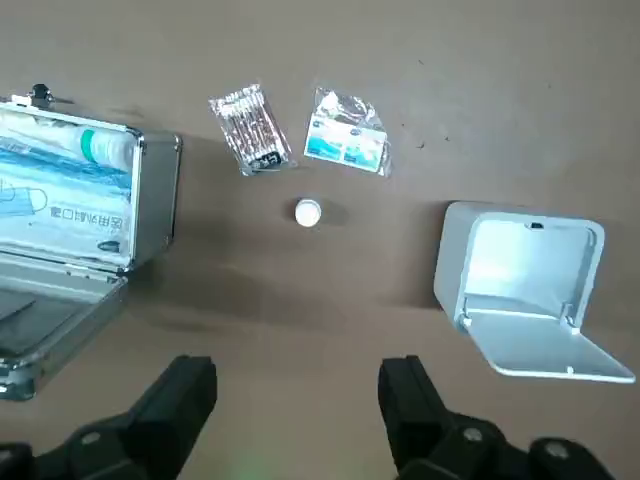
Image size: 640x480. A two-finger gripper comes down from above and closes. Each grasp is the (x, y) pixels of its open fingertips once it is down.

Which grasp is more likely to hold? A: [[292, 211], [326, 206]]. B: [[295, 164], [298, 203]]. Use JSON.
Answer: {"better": "A", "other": "finger_hits_object"}

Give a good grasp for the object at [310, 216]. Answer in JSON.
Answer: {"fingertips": [[290, 203], [327, 216]]}

